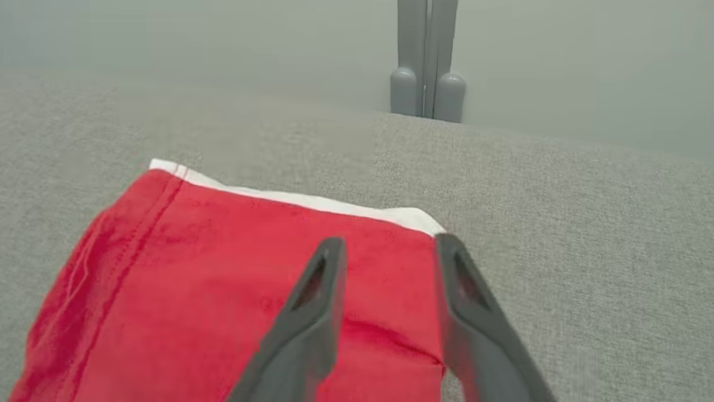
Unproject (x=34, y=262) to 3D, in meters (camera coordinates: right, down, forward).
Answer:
(-0.189, 0.036, 0.257)

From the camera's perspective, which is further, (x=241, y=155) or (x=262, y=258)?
(x=241, y=155)

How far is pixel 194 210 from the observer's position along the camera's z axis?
20.6 cm

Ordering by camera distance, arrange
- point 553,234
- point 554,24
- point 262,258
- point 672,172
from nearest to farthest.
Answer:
point 262,258 → point 553,234 → point 672,172 → point 554,24

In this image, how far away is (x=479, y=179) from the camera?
0.295 meters

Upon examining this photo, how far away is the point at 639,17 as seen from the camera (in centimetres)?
47.7

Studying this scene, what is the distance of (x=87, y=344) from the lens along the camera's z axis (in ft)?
0.544

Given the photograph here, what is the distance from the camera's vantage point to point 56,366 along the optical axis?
16.0 cm

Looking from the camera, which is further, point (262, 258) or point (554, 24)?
point (554, 24)

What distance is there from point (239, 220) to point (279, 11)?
50.3 cm

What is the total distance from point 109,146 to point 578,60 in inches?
20.39

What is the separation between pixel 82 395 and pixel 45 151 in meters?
0.245

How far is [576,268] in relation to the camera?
0.784ft

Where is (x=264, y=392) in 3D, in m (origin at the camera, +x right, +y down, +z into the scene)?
(-0.015, 0.031, 0.071)

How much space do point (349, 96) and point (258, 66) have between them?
15.4 cm

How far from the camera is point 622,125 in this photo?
1.877 feet

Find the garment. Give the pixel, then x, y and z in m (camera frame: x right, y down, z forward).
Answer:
(188, 339), at (-0.065, 0.053, 0.168)

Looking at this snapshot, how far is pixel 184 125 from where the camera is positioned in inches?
13.75
